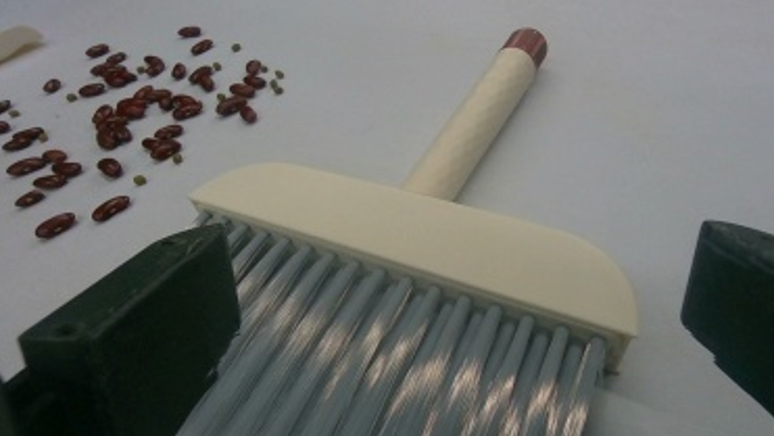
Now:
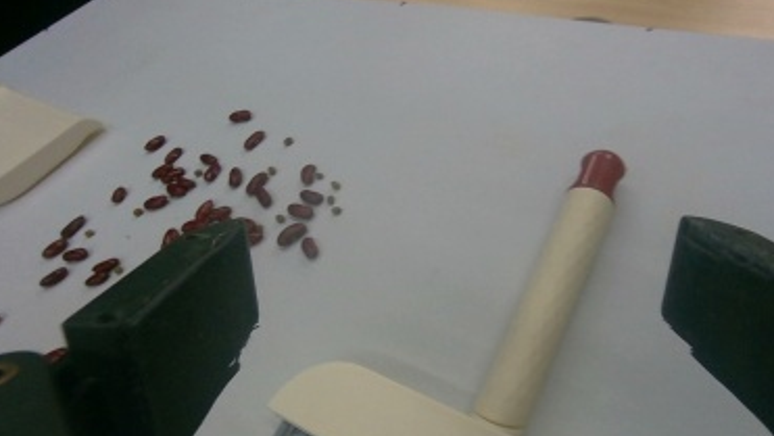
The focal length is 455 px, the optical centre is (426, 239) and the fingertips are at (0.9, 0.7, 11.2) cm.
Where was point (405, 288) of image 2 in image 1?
[340, 139]
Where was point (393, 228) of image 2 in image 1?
[332, 100]
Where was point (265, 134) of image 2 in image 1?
[214, 44]
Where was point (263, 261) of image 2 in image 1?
[202, 128]
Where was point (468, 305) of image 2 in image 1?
[398, 145]
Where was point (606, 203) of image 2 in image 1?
[529, 61]
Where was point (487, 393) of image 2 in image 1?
[416, 178]
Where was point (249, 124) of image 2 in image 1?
[198, 38]
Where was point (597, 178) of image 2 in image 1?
[524, 44]
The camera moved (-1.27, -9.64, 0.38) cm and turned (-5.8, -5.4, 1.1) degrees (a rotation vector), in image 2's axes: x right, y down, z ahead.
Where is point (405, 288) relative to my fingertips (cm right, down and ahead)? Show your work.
In image 1: (340, 139)
Lens distortion: small
Without the rotation = (340, 139) rotated by (5.8, 5.4, -1.1) degrees = (380, 92)
Parallax in y = 92 - 288 = -196 px
Pixels from centre = 92 - 239 = -147 px
Depth = (focal length · move down - pixels from centre · move ahead) / parallax = (455 · (-9.64) - (-147) · 0.38) / (-196) = (-4386.2 - (-55.86)) / (-196) = -4330.34 / (-196) = 22.1 cm
Right of the camera = (x - centre x) · depth / focal length = (405 - 426) · 22.1 / 455 = -1.0 cm
Down from the camera = (y - centre y) · depth / focal length = (288 - 239) · 22.1 / 455 = 2.4 cm
Offset = (right, down, depth) - fingertips = (-1.0, 2.4, 22.1) - (0.9, 0.7, 11.2) = (-1.9, 1.7, 10.9) cm
Is that point where the fingertips would close? no
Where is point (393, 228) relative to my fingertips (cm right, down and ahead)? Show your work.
In image 1: (332, 100)
Lens distortion: small
Without the rotation = (332, 100) rotated by (5.8, 5.4, -1.1) degrees = (370, 52)
Parallax in y = 52 - 228 = -176 px
Pixels from centre = 52 - 239 = -187 px
Depth = (focal length · move down - pixels from centre · move ahead) / parallax = (455 · (-9.64) - (-187) · 0.38) / (-176) = (-4386.2 - (-71.06)) / (-176) = -4315.14 / (-176) = 24.5 cm
Right of the camera = (x - centre x) · depth / focal length = (393 - 426) · 24.5 / 455 = -1.8 cm
Down from the camera = (y - centre y) · depth / focal length = (228 - 239) · 24.5 / 455 = -0.6 cm
Offset = (right, down, depth) - fingertips = (-1.8, -0.6, 24.5) - (0.9, 0.7, 11.2) = (-2.7, -1.3, 13.3) cm
Is that point where the fingertips would close? no
